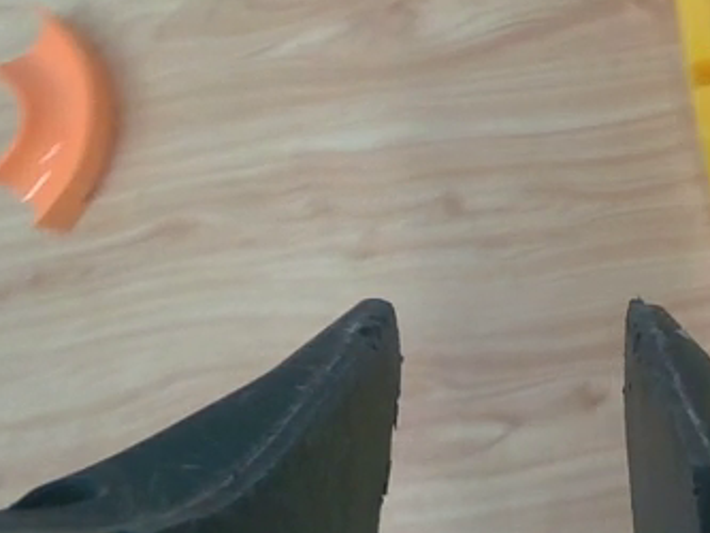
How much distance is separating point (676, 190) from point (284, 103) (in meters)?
0.15

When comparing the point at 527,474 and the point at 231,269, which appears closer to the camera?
the point at 527,474

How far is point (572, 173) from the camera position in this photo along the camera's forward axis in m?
0.31

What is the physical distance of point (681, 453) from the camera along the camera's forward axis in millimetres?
81

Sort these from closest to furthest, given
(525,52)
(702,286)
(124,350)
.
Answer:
(702,286) → (525,52) → (124,350)

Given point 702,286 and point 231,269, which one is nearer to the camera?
point 702,286

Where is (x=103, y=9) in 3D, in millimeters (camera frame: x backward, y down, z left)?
(-395, -106, 101)

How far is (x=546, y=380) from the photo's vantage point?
312 mm

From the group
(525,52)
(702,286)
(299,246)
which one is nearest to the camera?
(702,286)

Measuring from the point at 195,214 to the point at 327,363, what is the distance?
264mm

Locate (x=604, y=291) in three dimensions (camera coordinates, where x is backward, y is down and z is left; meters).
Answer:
(-0.306, 0.009, -0.086)

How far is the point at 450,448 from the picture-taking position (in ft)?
1.06

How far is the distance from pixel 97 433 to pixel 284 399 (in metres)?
0.29

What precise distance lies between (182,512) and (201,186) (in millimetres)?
309

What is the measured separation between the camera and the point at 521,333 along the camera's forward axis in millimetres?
317

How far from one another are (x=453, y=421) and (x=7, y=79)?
22.3 cm

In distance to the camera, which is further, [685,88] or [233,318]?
[233,318]

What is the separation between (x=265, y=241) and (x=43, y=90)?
108 millimetres

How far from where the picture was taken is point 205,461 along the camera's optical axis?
0.09m

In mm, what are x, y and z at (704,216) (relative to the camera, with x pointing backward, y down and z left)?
(-295, -17, -118)

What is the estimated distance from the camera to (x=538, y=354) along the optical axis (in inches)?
12.36

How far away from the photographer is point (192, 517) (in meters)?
0.07

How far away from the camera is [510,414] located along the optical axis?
31.6 centimetres
